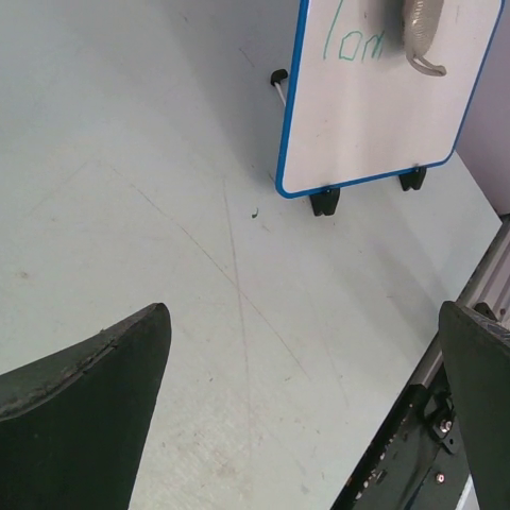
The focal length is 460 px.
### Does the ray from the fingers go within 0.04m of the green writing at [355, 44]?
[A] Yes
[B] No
B

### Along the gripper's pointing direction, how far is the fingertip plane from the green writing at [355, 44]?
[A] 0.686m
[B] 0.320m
B

